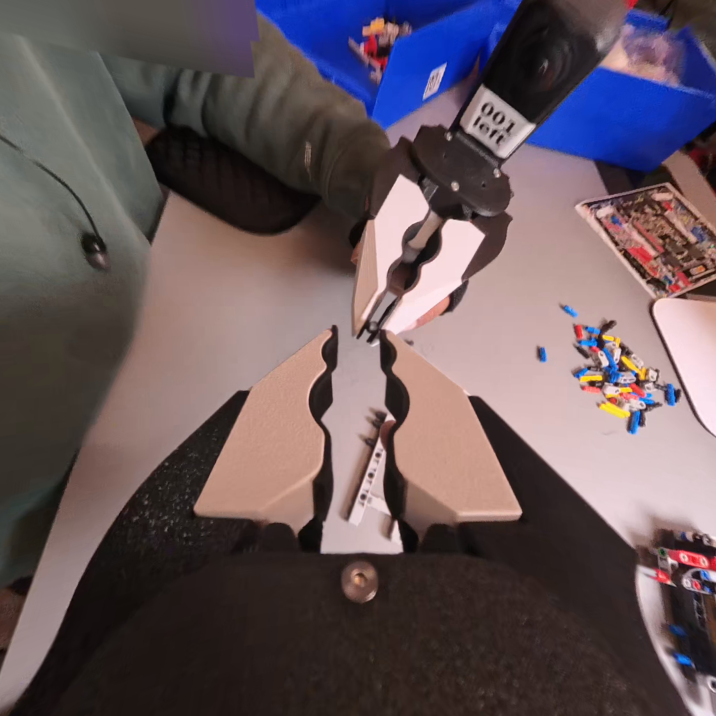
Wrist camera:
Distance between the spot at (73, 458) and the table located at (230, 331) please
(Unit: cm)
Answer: 14.0 centimeters
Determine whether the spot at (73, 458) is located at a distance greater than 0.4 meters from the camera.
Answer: no
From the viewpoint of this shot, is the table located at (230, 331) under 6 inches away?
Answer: no
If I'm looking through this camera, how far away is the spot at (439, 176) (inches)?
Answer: 7.4 inches
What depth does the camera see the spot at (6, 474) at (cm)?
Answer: 17.7 centimeters
